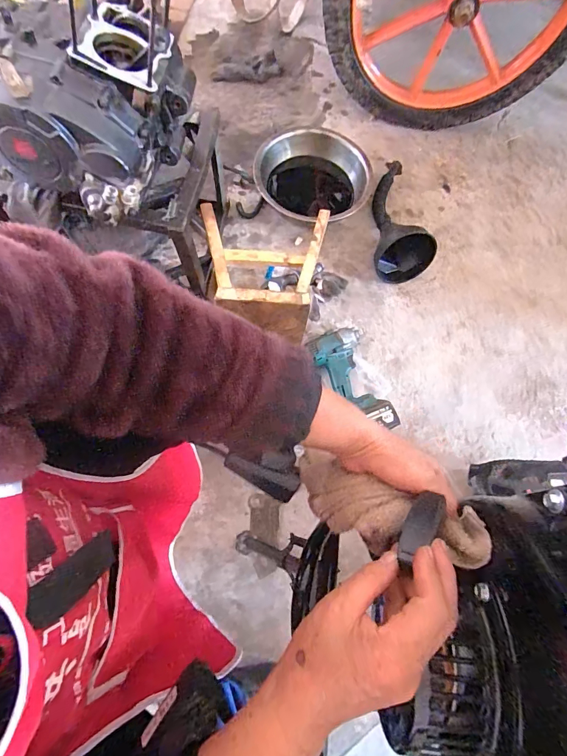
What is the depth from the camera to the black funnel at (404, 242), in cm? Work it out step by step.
Edge pixels: (387, 163), (431, 263)
Actual size across the view ≈ 27.4 cm
Size in pixels = √((431 - 387)² + (263 - 163)²) = 109 px
Focal length ≈ 380 px
Distance from the camera = focal length · actual size / size in pixels = 380 · 27.4 / 109 = 95.5 cm
